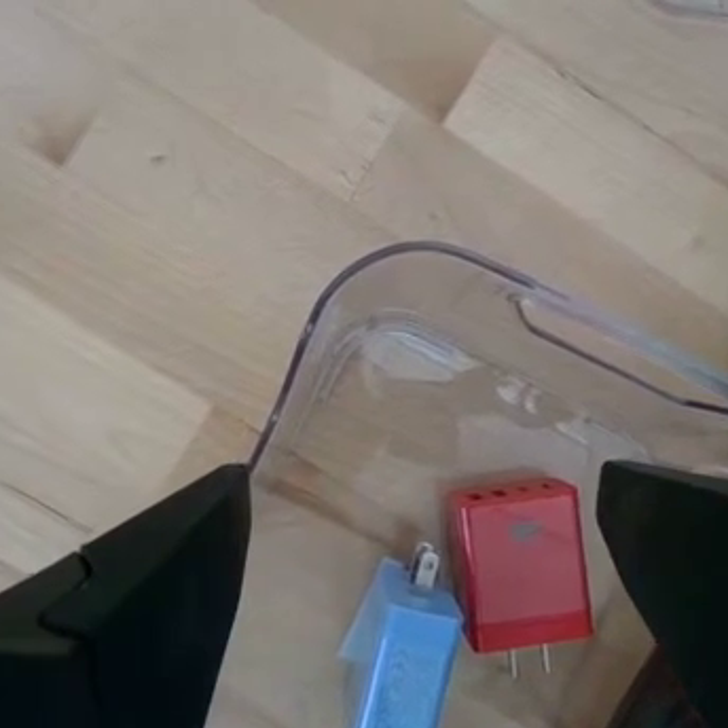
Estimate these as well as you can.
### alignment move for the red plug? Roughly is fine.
Right by 43 millimetres, down by 90 millimetres.

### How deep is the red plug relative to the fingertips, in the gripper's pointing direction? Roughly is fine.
Roughly 121 millimetres.

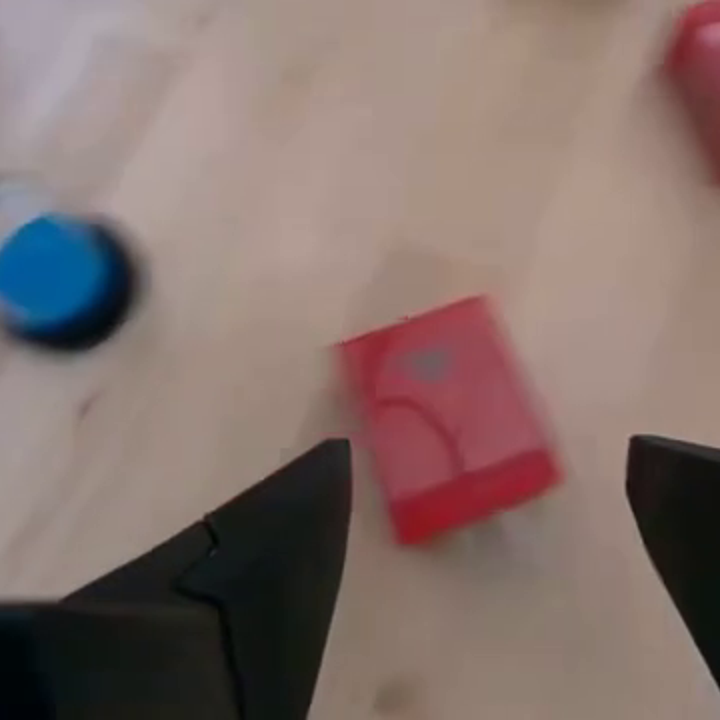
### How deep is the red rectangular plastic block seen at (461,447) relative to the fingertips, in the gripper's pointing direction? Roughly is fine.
Roughly 47 millimetres.

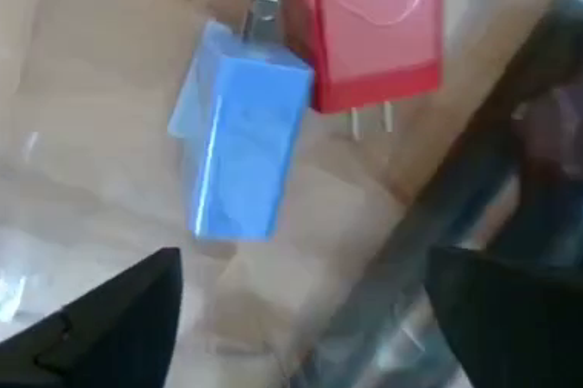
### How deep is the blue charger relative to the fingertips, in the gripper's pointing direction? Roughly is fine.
Roughly 40 millimetres.

